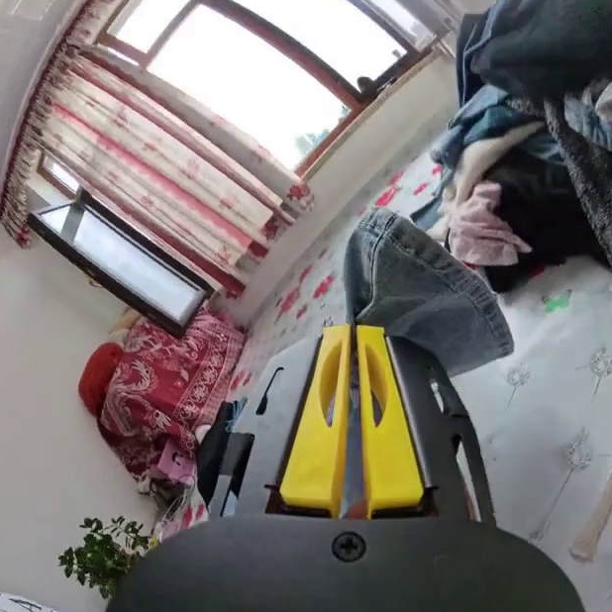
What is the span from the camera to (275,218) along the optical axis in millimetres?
1788

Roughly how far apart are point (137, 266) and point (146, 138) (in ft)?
2.957

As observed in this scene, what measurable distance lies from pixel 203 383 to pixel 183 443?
0.376m

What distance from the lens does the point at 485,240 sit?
1.351ft

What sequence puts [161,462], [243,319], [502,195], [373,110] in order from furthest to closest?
[243,319] → [373,110] → [161,462] → [502,195]

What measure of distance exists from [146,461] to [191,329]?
0.888 meters

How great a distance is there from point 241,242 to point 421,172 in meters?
1.202

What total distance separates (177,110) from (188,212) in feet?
2.306

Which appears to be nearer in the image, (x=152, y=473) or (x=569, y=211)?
(x=569, y=211)

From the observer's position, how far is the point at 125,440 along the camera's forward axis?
1370 millimetres

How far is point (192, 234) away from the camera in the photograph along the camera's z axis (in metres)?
1.834

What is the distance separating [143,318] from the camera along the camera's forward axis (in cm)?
171.4

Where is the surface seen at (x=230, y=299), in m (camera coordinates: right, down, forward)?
(-0.564, -0.054, 2.046)

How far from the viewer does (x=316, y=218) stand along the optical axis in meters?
1.823

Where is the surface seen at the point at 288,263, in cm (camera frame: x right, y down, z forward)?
(-12.3, -29.5, 194.8)

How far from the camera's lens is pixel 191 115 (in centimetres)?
151.5

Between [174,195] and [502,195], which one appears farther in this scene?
[174,195]

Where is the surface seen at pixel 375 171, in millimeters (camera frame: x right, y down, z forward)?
(435, -888, 1688)

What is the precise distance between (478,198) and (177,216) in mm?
1856

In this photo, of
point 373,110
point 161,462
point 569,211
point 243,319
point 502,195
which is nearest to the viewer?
point 569,211

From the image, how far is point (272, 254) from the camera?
1.916 metres

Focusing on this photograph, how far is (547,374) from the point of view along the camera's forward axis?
0.272m

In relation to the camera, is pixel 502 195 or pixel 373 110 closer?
pixel 502 195
